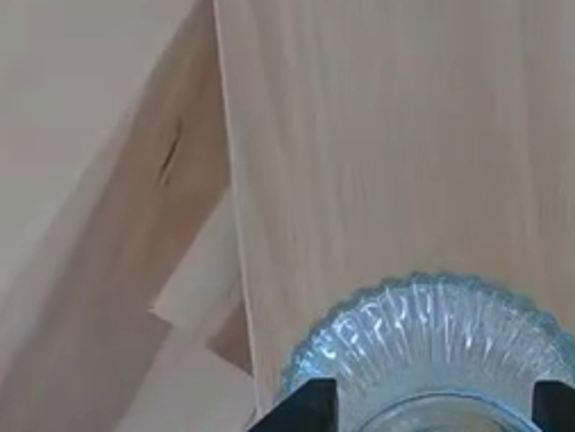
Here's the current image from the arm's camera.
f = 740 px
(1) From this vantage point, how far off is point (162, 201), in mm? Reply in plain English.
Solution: The camera is separated from point (162, 201) by 265 mm.
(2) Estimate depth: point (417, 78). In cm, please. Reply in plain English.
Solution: The range from the camera to point (417, 78) is 21.8 cm.
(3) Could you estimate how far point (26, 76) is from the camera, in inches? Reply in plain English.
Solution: Relative to the camera, point (26, 76) sits at a depth of 10.5 in.
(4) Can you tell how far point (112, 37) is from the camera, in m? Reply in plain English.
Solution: The depth of point (112, 37) is 0.267 m.
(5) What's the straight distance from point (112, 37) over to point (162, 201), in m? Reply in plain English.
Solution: In the real scene, point (112, 37) and point (162, 201) are separated by 0.058 m, point to point.
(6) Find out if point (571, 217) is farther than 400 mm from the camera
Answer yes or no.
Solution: No.
